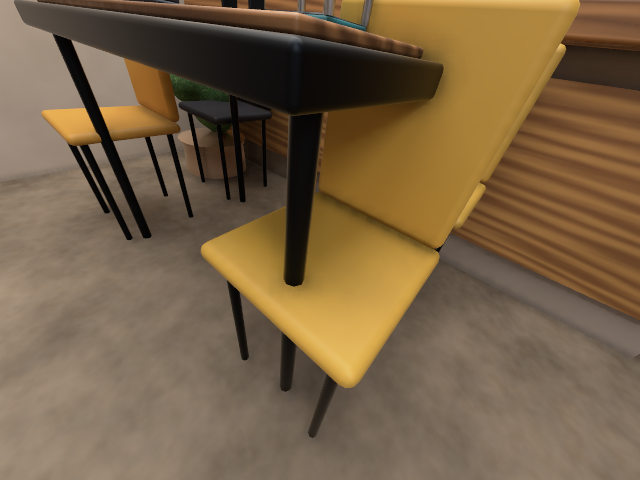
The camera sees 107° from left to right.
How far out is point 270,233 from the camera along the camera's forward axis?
486 millimetres

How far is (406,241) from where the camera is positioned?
52.1cm

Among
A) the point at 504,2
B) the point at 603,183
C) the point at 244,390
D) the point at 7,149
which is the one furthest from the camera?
the point at 7,149

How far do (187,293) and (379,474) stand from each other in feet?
2.616

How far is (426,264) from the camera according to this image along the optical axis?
1.544ft

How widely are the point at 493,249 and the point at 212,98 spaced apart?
1641 millimetres

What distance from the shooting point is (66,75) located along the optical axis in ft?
4.215

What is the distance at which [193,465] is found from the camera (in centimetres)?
53.7

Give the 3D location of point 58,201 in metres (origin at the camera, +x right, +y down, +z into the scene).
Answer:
(-1.341, -0.197, 1.214)

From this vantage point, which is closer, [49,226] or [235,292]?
[235,292]

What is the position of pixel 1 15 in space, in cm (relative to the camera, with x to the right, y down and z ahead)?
(-143.2, -100.9, 106.4)

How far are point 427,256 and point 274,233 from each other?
12.56 inches

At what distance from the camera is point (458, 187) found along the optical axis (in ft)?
1.364

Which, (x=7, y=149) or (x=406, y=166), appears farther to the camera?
(x=7, y=149)

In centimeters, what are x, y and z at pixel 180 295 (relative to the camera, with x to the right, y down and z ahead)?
(-51.5, 20.5, 87.4)

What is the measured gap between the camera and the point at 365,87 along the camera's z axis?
0.231m

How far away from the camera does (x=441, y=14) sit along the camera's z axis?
336 millimetres

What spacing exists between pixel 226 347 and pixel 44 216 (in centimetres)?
115.8

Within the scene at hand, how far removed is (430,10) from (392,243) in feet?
1.240

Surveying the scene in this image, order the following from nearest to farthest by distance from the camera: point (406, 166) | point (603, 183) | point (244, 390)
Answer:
point (406, 166)
point (244, 390)
point (603, 183)

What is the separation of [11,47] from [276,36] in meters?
1.885

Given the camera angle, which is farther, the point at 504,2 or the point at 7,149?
the point at 7,149

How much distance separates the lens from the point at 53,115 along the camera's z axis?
86.6cm
